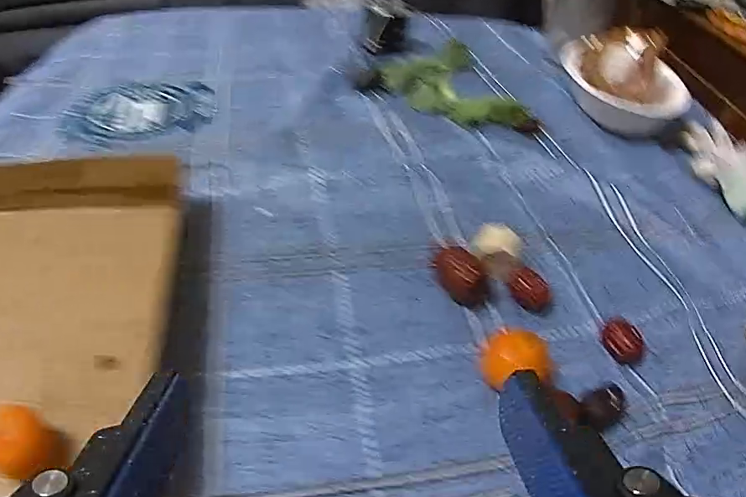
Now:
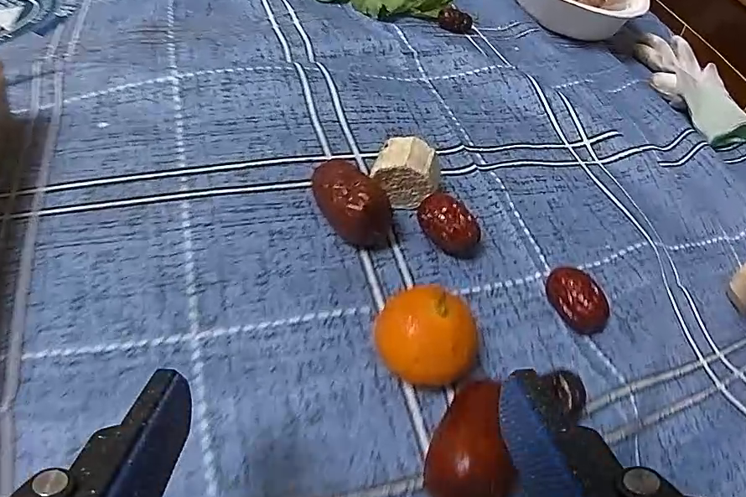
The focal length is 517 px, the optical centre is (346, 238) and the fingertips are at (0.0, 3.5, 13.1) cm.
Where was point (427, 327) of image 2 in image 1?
[516, 356]
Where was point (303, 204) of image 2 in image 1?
[428, 277]
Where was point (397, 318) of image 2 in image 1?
[499, 350]
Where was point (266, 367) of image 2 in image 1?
[408, 385]
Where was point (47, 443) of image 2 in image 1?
[250, 434]
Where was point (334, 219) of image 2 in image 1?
[450, 287]
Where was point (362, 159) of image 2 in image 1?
[469, 245]
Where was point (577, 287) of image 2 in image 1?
[624, 334]
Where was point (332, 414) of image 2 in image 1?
[456, 415]
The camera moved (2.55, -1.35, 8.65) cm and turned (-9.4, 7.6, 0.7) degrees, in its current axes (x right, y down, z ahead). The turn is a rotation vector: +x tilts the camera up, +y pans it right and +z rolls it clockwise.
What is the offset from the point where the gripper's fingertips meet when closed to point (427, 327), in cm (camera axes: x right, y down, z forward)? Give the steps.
Same point in image 1: (516, 356)
Lens distortion: too large to triangulate
Depth by eye ≈ 16.5 cm
Right of the camera = (x - centre x) * depth / focal length = (427 - 346) * 16.5 / 517 = 2.6 cm
Down from the camera = (y - centre y) * depth / focal length = (327 - 238) * 16.5 / 517 = 2.8 cm
From the fingertips = (right, down, depth) - fingertips = (2.6, 2.8, 16.5) - (0.0, 3.5, 13.1) = (2.6, -0.7, 3.4) cm
Between the fingers? no
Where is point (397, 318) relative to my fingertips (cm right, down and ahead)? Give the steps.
Same point in image 1: (499, 350)
Lens distortion: too large to triangulate
Depth by eye ≈ 17.0 cm
Right of the camera = (x - centre x) * depth / focal length = (397 - 346) * 17.0 / 517 = 1.7 cm
Down from the camera = (y - centre y) * depth / focal length = (318 - 238) * 17.0 / 517 = 2.6 cm
From the fingertips = (right, down, depth) - fingertips = (1.7, 2.6, 17.0) - (0.0, 3.5, 13.1) = (1.7, -0.9, 3.9) cm
Between the fingers? no
